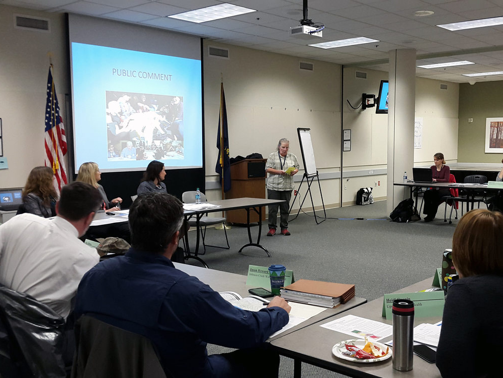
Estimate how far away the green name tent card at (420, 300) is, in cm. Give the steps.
Opposite edges: (382, 306), (444, 303)
True size ≈ 25.5 cm
Apparent size = √((444 − 382)² + (306 − 303)²) = 62 px
Focal length ≈ 490 px
Depth = focal length × true size ÷ apparent size = 490 × 25.5 ÷ 62 = 201.5 cm
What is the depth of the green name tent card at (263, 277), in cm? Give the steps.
Opposite edges: (247, 275), (294, 281)
True size ≈ 24.1 cm
Apparent size = √((294 − 247)² + (281 − 275)²) = 47 px
Depth = focal length × true size ÷ apparent size = 490 × 24.1 ÷ 47 = 251.3 cm
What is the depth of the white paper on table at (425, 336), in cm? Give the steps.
Opposite edges: (413, 335), (440, 335)
True size ≈ 9.9 cm
Apparent size = 440 − 413 = 27 px
Depth = focal length × true size ÷ apparent size = 490 × 9.9 ÷ 27 = 179.7 cm
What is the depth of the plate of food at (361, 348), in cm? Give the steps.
Opposite edges: (331, 350), (391, 350)
True size ≈ 20.5 cm
Apparent size = 391 − 331 = 60 px
Depth = focal length × true size ÷ apparent size = 490 × 20.5 ÷ 60 = 167.4 cm
